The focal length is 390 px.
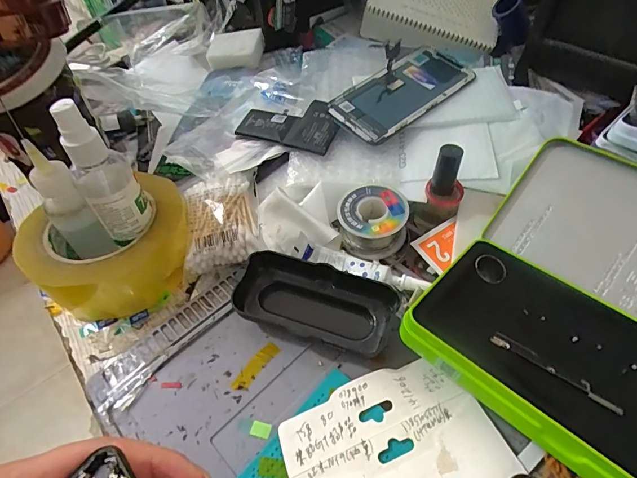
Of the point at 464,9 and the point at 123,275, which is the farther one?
the point at 464,9

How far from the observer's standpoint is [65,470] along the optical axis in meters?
0.160

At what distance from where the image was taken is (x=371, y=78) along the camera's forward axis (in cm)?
37.7

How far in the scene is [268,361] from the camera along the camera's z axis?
262 millimetres

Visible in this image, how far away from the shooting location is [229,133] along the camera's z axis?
0.377m

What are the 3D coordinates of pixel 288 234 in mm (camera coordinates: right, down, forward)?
(-24, -4, 310)

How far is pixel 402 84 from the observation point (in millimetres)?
371

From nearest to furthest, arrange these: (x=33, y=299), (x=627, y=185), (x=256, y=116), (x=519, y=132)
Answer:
(x=627, y=185) < (x=519, y=132) < (x=256, y=116) < (x=33, y=299)

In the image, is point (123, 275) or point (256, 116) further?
point (256, 116)

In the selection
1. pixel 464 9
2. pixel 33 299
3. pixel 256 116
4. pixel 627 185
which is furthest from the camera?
pixel 33 299

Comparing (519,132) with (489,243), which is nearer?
(489,243)

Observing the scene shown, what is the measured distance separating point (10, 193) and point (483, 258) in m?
0.445

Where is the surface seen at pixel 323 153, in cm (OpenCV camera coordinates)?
(0.5, -7.5, 33.7)

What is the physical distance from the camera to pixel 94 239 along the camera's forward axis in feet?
0.998

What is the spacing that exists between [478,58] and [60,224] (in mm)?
403

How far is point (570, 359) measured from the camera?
22.0cm

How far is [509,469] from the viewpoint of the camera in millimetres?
207

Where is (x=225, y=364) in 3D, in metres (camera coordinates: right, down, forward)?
(-0.063, 0.085, 0.262)

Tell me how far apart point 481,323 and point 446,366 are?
0.038m

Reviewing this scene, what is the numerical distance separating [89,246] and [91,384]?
10.9cm

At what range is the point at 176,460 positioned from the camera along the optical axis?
173 millimetres

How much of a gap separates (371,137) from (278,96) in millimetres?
117

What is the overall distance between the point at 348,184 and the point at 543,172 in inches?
5.81
